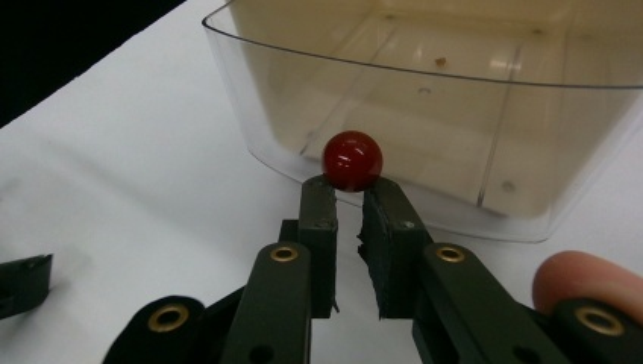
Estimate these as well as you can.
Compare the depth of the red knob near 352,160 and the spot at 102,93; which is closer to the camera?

the red knob near 352,160

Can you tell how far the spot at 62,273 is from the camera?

roughly 165 mm

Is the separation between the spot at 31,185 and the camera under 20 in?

yep

